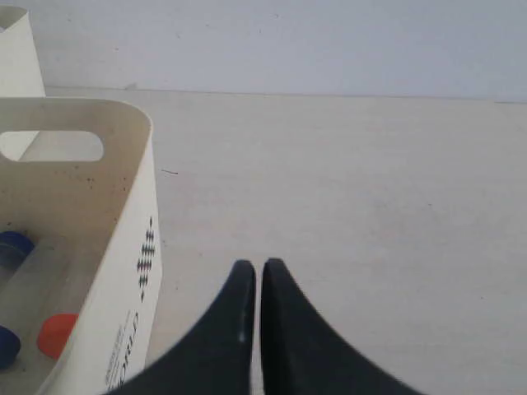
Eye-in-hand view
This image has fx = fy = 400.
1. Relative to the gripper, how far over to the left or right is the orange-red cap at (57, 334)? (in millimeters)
138 millimeters left
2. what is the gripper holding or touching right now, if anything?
nothing
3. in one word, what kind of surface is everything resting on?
table
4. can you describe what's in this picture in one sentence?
a box with a handle cutout sits on the left of a mostly bare, pale surface, with some blue and red rounded things inside it and dark gripper fingers at the bottom.
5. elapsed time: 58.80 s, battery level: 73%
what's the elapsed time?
58.80 s
